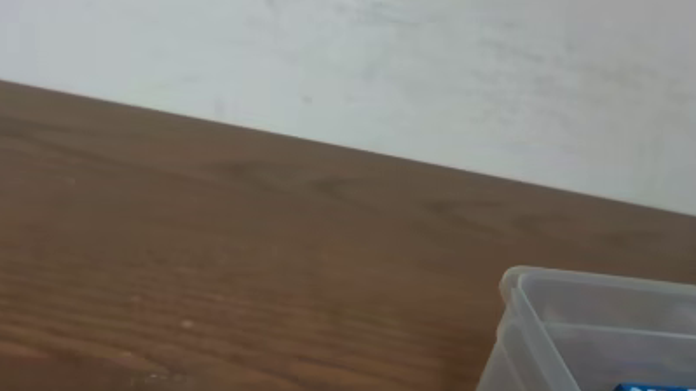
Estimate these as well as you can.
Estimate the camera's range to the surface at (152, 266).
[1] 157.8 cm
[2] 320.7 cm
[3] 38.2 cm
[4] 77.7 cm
[3] 38.2 cm
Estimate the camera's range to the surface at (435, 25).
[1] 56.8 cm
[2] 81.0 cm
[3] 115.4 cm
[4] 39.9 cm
[1] 56.8 cm
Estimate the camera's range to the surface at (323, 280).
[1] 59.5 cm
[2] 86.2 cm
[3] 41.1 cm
[3] 41.1 cm
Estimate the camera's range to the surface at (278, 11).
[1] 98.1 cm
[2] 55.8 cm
[2] 55.8 cm
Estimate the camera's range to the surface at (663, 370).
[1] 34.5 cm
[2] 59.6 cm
[1] 34.5 cm
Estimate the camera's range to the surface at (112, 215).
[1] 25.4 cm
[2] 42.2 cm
[2] 42.2 cm
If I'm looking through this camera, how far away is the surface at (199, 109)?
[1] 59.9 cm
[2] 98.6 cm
[1] 59.9 cm
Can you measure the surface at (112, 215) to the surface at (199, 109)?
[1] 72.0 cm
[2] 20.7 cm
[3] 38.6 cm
[2] 20.7 cm
